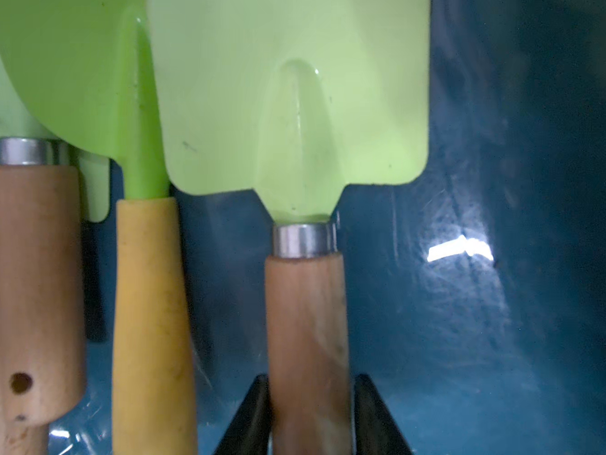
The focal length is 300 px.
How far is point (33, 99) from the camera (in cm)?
8.7
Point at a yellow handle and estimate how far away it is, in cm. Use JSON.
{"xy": [150, 305], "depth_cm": 9.1}
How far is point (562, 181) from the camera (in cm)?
8.0
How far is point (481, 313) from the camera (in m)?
0.096
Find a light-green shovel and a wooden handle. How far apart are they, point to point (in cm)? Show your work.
Light-green shovel: at (291, 82), depth ≈ 8.0 cm
Wooden handle: at (32, 257), depth ≈ 9.4 cm
Gap in the image plane ≈ 9.3 cm
Depth gap = 9.4 - 8.0 = 1.4 cm
Total distance = sqrt(gap in the image plane^2 + depth gap^2) = sqrt(9.3^2 + 1.4^2) = 9.4 cm
